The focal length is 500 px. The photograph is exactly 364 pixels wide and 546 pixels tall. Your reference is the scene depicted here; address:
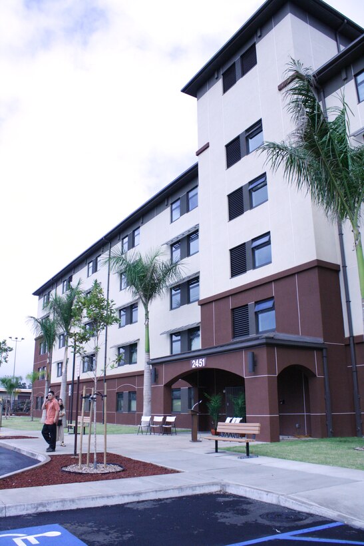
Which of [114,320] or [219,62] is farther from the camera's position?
[219,62]

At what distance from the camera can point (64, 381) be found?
112 ft

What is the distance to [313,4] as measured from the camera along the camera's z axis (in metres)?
23.9

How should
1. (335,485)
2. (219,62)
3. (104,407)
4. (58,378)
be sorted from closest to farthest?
(335,485), (104,407), (219,62), (58,378)

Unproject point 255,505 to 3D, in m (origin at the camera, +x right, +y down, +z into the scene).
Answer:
(1.18, 3.73, 8.00)

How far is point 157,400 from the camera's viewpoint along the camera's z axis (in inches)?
999

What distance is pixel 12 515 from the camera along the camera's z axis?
23.4ft

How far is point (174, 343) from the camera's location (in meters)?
31.6

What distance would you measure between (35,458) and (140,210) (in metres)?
25.4

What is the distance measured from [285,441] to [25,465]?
8.63 m

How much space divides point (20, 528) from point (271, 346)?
1250 centimetres

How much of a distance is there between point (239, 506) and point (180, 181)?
26.3m

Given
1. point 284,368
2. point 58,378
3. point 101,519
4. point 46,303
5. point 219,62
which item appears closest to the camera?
point 101,519

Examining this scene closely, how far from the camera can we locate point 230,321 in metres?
24.5

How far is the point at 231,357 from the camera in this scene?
19.5m

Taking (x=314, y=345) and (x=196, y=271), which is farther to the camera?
(x=196, y=271)

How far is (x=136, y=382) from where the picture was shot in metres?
35.2

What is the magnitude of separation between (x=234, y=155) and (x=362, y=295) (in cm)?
1375

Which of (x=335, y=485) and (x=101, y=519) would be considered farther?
(x=335, y=485)

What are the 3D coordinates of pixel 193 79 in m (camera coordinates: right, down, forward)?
(0.71, -11.54, 29.73)

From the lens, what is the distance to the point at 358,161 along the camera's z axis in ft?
49.3

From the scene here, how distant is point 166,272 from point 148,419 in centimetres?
815

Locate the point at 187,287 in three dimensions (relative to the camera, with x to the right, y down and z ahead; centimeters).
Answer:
(37, 92, 3066)
